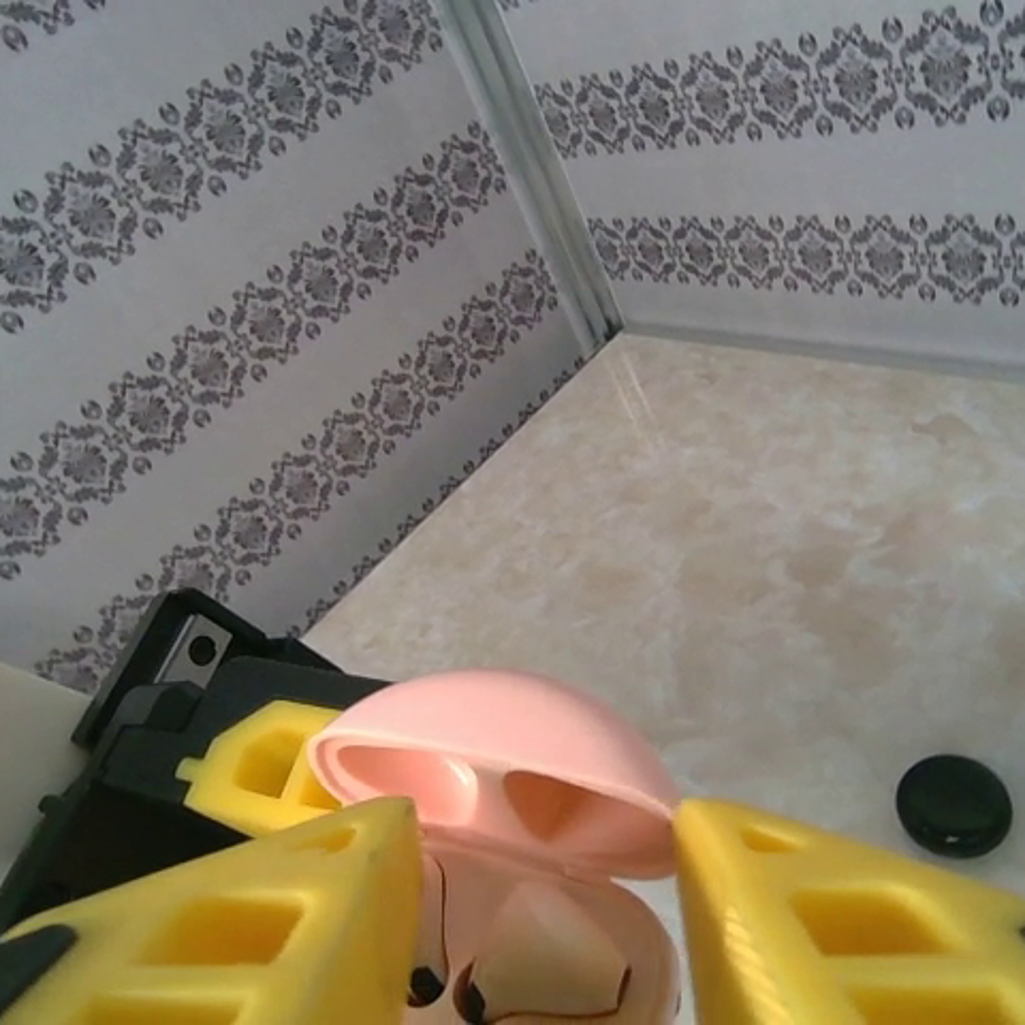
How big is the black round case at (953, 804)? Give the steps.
True size ≈ 4.7 cm
Edge pixels: (953, 754), (953, 857)
Size in the image = 857 − 754 = 103 px
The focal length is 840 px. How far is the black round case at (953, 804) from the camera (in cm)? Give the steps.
Distance = focal length × true size ÷ size in the image = 840 × 4.7 ÷ 103 = 38.3 cm
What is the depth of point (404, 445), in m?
0.813
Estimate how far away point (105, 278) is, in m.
0.608
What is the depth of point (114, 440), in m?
0.640
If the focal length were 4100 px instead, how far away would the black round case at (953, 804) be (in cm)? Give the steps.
Distance = focal length × true size ÷ size in the image = 4100 × 4.7 ÷ 103 = 187.1 cm
